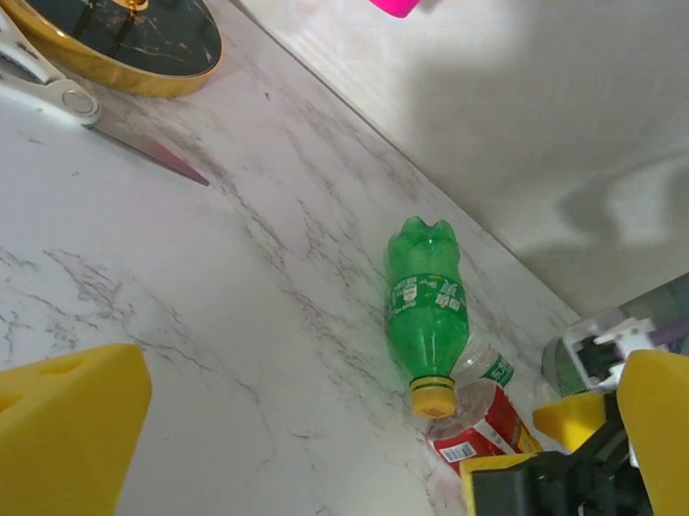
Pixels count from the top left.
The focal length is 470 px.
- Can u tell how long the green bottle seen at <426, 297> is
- I'd say 151 mm.
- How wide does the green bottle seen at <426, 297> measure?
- Around 57 mm, I'd say.
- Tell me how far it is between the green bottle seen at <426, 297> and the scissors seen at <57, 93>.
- I get 265 mm.
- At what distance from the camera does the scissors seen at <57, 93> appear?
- The scissors seen at <57, 93> sits about 260 mm away.
